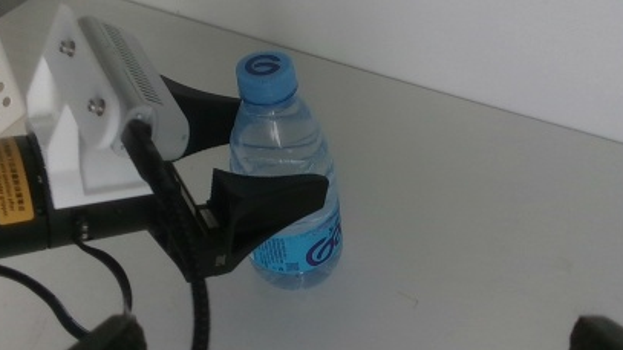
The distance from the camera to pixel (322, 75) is 64.0 centimeters.
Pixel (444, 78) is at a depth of 60.0 centimeters.
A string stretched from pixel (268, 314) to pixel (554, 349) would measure 18.0 centimeters.
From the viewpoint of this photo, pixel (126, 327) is 10.7 centimeters away.
